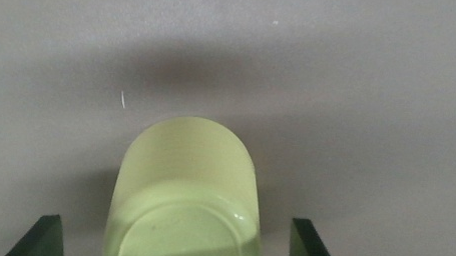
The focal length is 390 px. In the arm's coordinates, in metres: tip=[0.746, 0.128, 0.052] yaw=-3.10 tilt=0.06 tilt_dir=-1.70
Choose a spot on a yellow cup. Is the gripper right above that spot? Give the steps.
Yellow cup: at (183, 236)
Spot straight below the gripper: (180, 227)
Offset right in the picture ≈ 0.002 m
Offset up in the picture ≈ 0.010 m (as if seen from straight overhead; perspective puts the point's pixel below the landing spot)
Picture right, in the arm's axes = (cos(yaw), sin(yaw)) = (cos(-3.10), sin(-3.10)) = (-0.999, -0.042)
Picture up, in the arm's axes = (-sin(yaw), cos(yaw)) = (0.042, -0.999)
Move = offset right × picture right + offset up × picture up = 0.002 × (-0.999, -0.042) + 0.010 × (0.042, -0.999) = (-0.002, -0.010) m
New position = tip + move = (0.746, 0.128) + (-0.002, -0.010) = (0.744, 0.118) m
Distance to move = √((-0.002)² + (-0.010)²) = 0.010 m
Lined up (within 0.02 m)? 0.010 < 0.02, so yes
